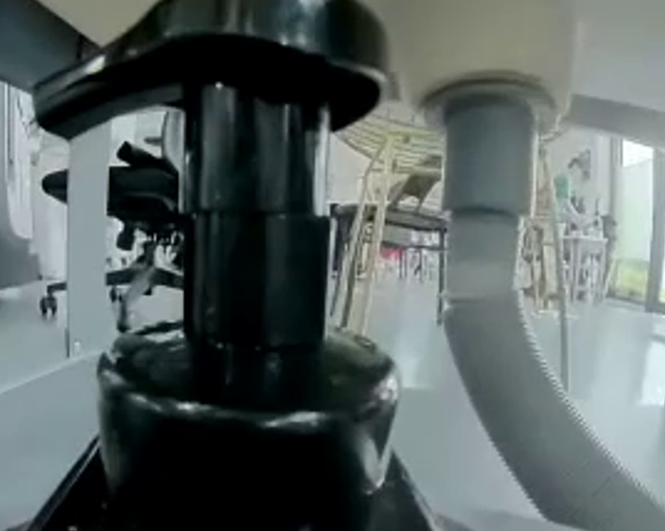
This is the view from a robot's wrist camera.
Input: Estimate the distance between the camera and the drain hose at column 544, row 380. Give it in millimetres. Roughly is fine.
Output: 141 millimetres
Input: Estimate the distance between the camera and pixel column 534, row 410. Give it in millimetres. Roughly is fine.
Output: 137 millimetres
Input: Estimate the distance between the camera and pixel column 559, row 420. Give it in millimetres. Roughly is fine.
Output: 132 millimetres
Input: Estimate the distance between the camera and pixel column 80, row 365. Give it in millimetres. Roughly is fine.
Output: 256 millimetres
